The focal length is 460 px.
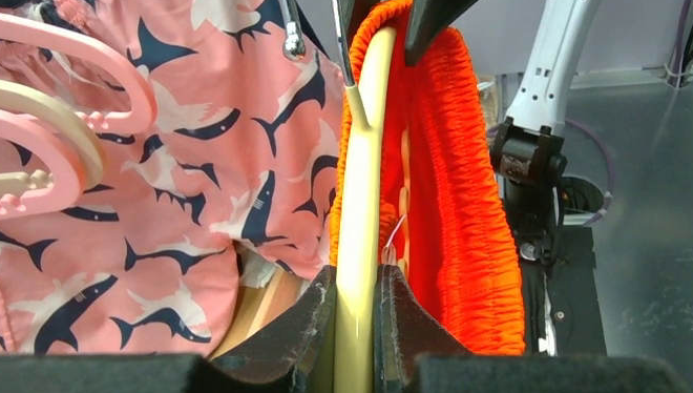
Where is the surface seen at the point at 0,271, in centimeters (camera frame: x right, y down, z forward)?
(-39.4, 8.7, 54.7)

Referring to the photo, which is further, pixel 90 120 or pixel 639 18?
pixel 639 18

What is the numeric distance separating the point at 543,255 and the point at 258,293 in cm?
39.7

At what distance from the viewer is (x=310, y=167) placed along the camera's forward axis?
0.543 m

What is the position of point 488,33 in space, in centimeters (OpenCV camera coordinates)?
(25.2, -28.7, 79.4)

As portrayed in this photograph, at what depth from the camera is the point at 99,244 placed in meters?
0.602

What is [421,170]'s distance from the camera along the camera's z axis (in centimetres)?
26.0

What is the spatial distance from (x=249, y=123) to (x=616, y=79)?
0.650 metres

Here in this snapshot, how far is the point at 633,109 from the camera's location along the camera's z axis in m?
0.711

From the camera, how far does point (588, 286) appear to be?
21.15 inches

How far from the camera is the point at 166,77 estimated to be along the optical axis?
44.1cm

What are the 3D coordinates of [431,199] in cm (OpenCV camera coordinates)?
(4.9, 0.2, 25.9)

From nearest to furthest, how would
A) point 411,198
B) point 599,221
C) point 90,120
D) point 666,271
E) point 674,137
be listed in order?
point 411,198 → point 90,120 → point 666,271 → point 599,221 → point 674,137

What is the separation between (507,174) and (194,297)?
1.445 feet

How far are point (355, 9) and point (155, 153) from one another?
38.9 centimetres

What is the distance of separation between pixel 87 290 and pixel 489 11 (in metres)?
0.741

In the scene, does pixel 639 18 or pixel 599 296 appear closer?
pixel 599 296

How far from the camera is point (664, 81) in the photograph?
734mm

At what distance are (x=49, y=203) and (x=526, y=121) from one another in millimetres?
475

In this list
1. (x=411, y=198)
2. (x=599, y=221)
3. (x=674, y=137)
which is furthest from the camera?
(x=674, y=137)

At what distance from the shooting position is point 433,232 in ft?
0.848

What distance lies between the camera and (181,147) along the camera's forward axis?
510mm

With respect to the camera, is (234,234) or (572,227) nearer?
(234,234)
